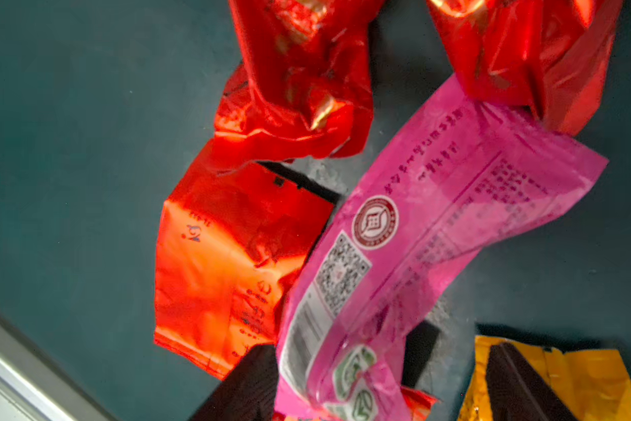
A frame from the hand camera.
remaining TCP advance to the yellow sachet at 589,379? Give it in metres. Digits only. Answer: 0.020
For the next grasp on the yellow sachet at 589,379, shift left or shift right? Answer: right
